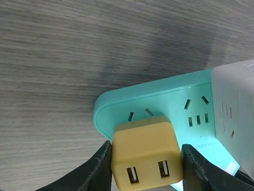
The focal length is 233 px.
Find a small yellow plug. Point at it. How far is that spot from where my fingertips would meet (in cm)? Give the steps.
Where the fingertips would meet: pixel (150, 148), depth: about 14.9 cm
Small yellow plug: pixel (144, 159), depth: about 12.7 cm
Forward = object depth - fingertip depth = 12.7 - 14.9 = -2.2 cm
Right of the fingertips: about -0.2 cm
Down from the fingertips: about 0.4 cm
Straight-line distance = sqrt(forward^2 + right^2 + down^2) = sqrt((-2.2)^2 + (-0.2)^2 + 0.4^2) = 2.2 cm
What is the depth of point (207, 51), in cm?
23.0
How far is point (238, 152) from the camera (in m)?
0.14
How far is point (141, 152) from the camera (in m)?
0.13
